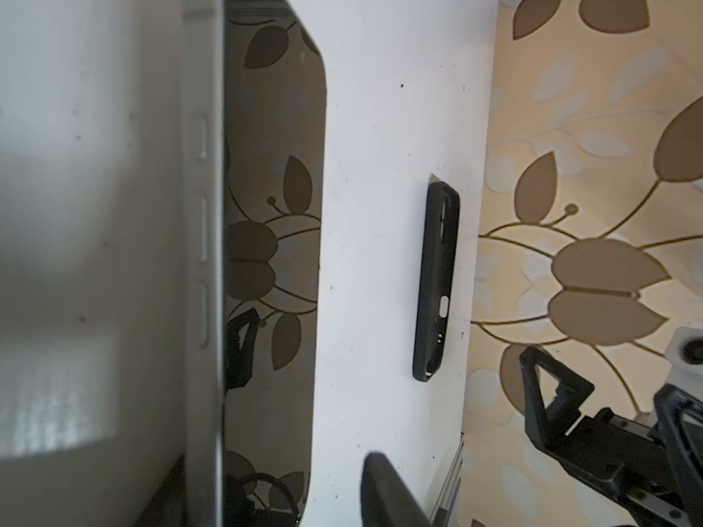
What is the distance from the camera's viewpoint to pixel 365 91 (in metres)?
0.18

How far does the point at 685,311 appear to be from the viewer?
61.3 centimetres

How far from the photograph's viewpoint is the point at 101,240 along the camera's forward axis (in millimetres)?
64

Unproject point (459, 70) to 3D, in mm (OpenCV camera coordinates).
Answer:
(101, -176, 390)

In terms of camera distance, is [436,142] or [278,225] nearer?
[278,225]

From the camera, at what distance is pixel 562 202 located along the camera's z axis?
0.67 m

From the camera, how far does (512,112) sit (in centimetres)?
69.7

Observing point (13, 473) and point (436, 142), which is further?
point (436, 142)

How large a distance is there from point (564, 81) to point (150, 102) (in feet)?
2.46

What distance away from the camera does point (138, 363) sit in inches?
2.94

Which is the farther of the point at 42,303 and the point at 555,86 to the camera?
the point at 555,86

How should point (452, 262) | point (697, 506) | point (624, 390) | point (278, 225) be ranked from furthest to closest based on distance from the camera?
point (624, 390) → point (452, 262) → point (697, 506) → point (278, 225)

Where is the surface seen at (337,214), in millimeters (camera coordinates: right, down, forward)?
(-7, -20, 160)

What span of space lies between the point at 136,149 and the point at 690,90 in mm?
775

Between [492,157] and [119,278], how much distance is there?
72.0 centimetres

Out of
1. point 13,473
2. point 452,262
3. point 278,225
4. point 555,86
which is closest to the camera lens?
point 13,473

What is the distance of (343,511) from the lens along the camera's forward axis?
0.20 meters

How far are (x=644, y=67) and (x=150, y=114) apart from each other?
77.1 centimetres

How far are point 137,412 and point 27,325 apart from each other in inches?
1.20

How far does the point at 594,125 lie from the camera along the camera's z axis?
25.90 inches

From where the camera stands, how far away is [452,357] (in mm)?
501

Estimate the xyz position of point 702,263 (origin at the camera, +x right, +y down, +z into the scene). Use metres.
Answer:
(0.468, -0.001, 0.608)

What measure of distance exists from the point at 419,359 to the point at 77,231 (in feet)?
0.91
